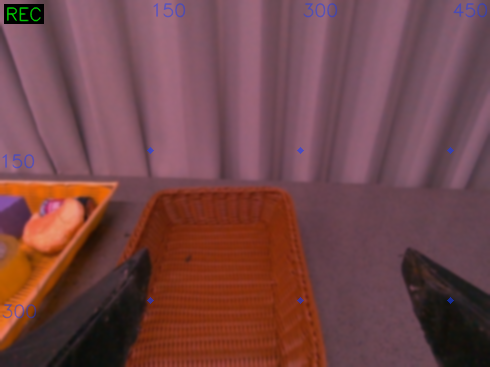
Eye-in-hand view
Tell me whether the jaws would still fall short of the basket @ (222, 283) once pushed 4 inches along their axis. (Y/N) Y.
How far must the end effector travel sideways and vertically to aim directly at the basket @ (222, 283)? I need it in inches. Just 1.6 inches to the left and 10.3 inches down.
